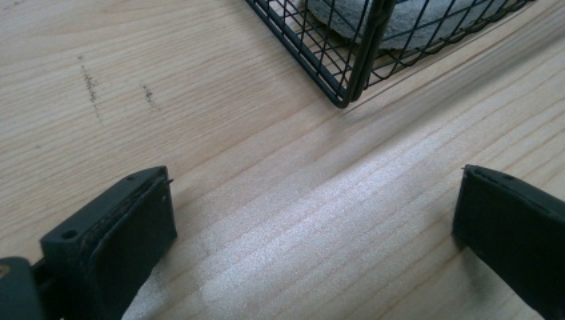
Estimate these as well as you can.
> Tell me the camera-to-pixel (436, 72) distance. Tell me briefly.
The z-distance from the camera to pixel (436, 72) is 12.7 cm.
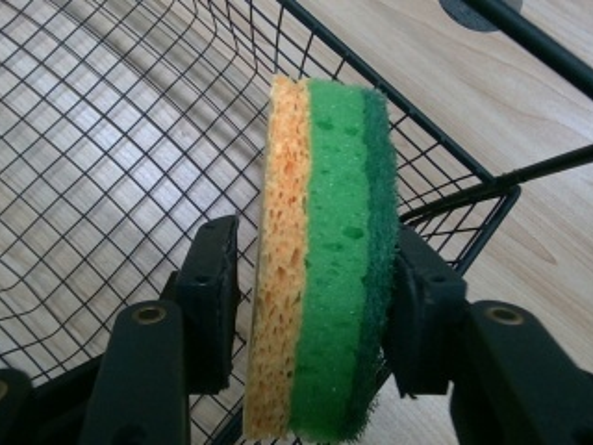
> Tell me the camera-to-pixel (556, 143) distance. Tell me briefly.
The z-distance from the camera to pixel (556, 143) is 21.7 cm.
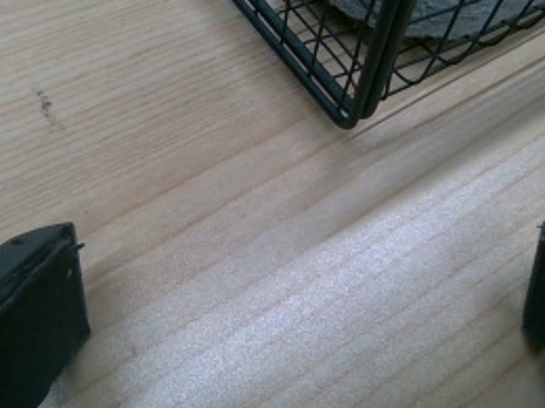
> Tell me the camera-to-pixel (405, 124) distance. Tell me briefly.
The z-distance from the camera to pixel (405, 124) is 12.1 cm.
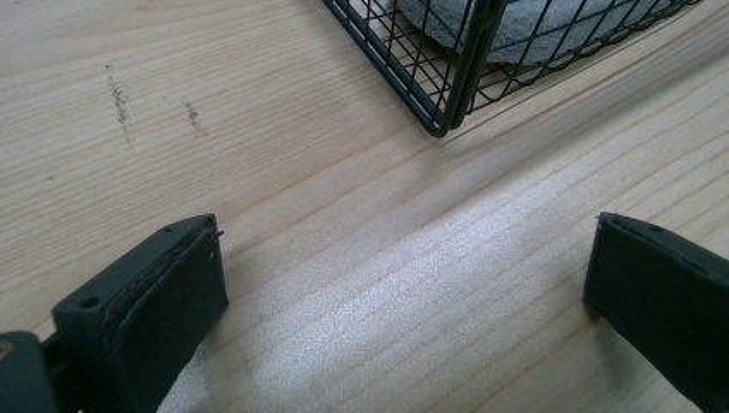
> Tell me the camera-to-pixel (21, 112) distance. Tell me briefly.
The z-distance from the camera to pixel (21, 112) is 12.3 cm.
